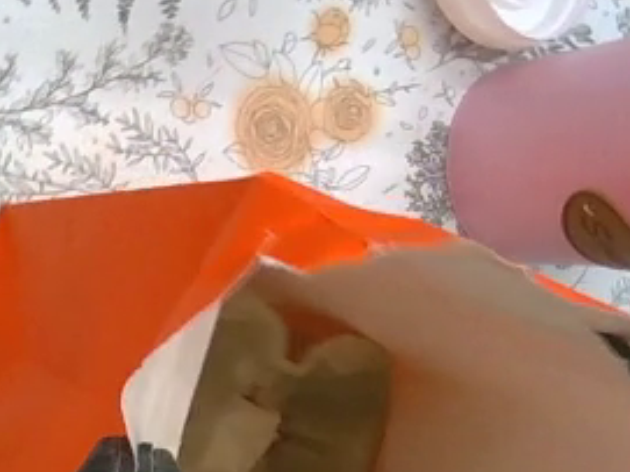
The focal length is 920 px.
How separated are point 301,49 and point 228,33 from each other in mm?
38

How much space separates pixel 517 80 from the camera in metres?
0.476

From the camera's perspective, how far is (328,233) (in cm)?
17.5

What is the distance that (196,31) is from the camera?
1.354 feet

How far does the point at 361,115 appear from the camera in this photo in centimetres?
46.0

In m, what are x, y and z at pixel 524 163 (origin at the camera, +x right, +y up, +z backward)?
(0.093, 0.031, -0.446)

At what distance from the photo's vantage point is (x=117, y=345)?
19.5cm

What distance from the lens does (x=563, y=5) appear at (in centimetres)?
49.4

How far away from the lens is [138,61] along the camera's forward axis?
0.398m

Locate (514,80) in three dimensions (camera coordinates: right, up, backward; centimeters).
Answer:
(9.4, 7.3, -47.7)

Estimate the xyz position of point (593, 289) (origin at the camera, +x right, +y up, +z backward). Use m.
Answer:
(0.155, -0.032, -0.551)

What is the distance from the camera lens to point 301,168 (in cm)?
44.2

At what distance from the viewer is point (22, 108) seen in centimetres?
37.0
